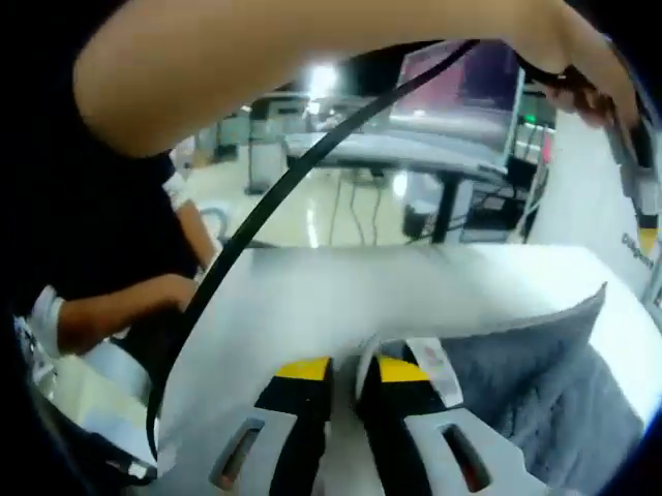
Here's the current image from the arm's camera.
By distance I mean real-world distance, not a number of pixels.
Pixel <310, 344> from pixel <311, 332>, distance? Roughly is fine. Don't use digits.
=> eighteen millimetres
please estimate depth for pixel <450, 311>
Roughly is fine. Don't use digits.
=> two hundred fifty-three millimetres
how far away is pixel <310, 344> from the camera in this shot
Roughly is fine. Don't use digits.
=> two hundred nine millimetres
Which has the larger distance to the camera, pixel <424, 291> or pixel <298, 410>?
=> pixel <424, 291>
How far does the camera sit from pixel <311, 332>? Roughly is fine. Don't use digits.
=> two hundred twenty-six millimetres
In this picture, how far from the camera is pixel <277, 348>? Roughly is fine. Don't use digits.
=> two hundred one millimetres
How far are pixel <424, 291> and pixel <298, 410> from each other? Roughly is fine. Don't use digits.
=> two hundred sixty-nine millimetres
